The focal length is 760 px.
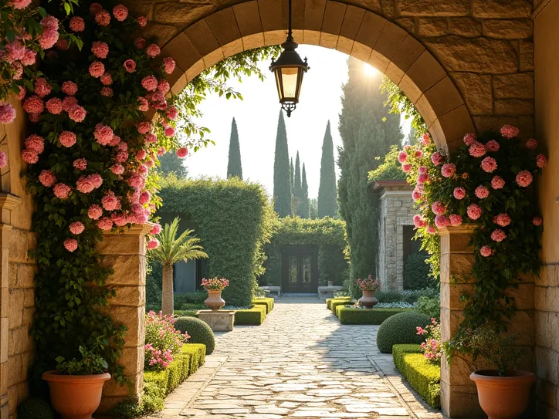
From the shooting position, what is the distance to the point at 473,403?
6.90 metres

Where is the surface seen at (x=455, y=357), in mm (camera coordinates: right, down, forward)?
(1600, 1350, 6908)

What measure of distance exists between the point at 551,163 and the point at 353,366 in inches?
194

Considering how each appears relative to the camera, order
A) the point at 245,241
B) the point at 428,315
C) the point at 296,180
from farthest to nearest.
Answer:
the point at 296,180
the point at 245,241
the point at 428,315

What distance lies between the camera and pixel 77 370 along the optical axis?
6.53 metres

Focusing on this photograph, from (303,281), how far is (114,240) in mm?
28635

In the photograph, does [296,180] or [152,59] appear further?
[296,180]

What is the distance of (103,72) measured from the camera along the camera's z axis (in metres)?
6.75

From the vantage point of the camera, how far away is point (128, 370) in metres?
6.92

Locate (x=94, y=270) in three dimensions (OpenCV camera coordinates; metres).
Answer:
(-1.66, 0.55, 6.87)

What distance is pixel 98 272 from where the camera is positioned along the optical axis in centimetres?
686

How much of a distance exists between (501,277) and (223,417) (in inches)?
111

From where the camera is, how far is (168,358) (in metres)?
8.62

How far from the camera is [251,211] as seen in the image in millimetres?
21441

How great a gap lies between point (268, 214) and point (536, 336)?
15976mm

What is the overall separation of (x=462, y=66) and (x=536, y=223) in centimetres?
163

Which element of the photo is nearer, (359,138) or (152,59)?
(152,59)

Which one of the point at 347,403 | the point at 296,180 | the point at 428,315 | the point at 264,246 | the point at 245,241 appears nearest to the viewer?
the point at 347,403

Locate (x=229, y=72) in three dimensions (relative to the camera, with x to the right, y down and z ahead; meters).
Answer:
(-0.55, -1.51, 8.44)

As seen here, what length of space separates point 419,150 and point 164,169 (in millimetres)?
44812

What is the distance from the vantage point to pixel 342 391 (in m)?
8.42

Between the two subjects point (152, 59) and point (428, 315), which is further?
point (428, 315)

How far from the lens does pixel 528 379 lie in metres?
6.34
